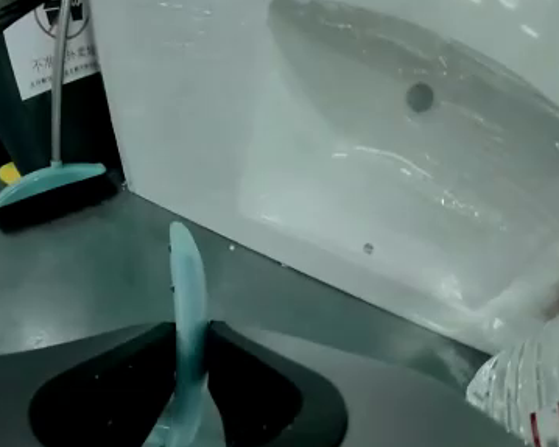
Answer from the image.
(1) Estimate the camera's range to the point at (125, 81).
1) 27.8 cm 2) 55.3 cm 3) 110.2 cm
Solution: 1) 27.8 cm
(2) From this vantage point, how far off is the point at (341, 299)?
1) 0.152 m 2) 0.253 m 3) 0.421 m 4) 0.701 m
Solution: 3) 0.421 m
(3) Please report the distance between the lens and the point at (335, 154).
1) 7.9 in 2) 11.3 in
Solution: 2) 11.3 in
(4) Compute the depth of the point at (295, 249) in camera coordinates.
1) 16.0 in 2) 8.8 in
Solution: 1) 16.0 in
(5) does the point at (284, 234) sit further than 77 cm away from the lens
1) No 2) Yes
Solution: 1) No
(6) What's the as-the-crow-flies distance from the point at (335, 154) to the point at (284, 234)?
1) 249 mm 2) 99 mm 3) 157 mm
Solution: 3) 157 mm
